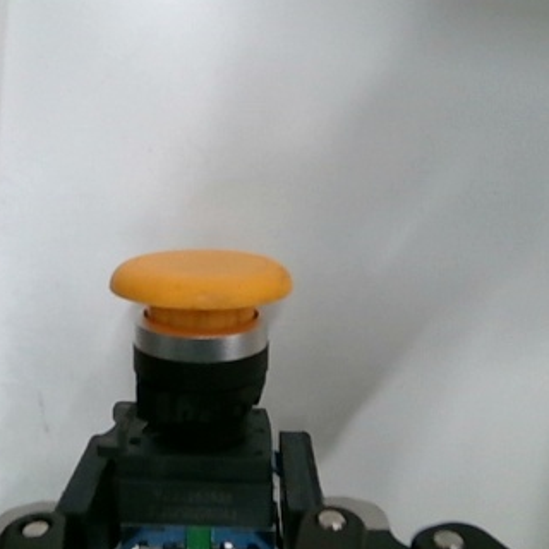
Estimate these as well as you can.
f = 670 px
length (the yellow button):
4 cm
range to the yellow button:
14 cm
